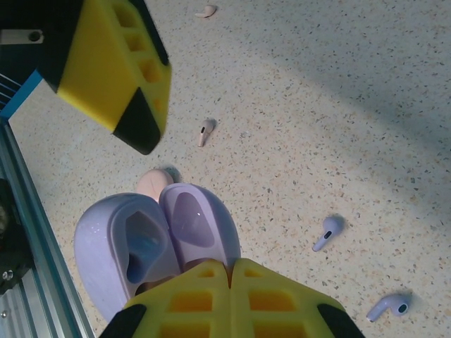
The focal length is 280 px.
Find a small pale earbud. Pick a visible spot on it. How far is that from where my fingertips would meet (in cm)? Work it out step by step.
Where the fingertips would meet: pixel (230, 274), depth ~ 9.3 cm
Small pale earbud: pixel (397, 302), depth ~ 19.7 cm
Forward = object depth - fingertip depth = 19.7 - 9.3 = 10.4 cm
Right of the fingertips ~ 12.2 cm
Down from the fingertips ~ 6.0 cm
Straight-line distance = sqrt(forward**2 + right**2 + down**2) = sqrt(10.4**2 + 12.2**2 + 6.0**2) = 17.1 cm
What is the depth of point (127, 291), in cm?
7.4
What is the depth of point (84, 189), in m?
0.396
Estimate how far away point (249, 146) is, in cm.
30.3
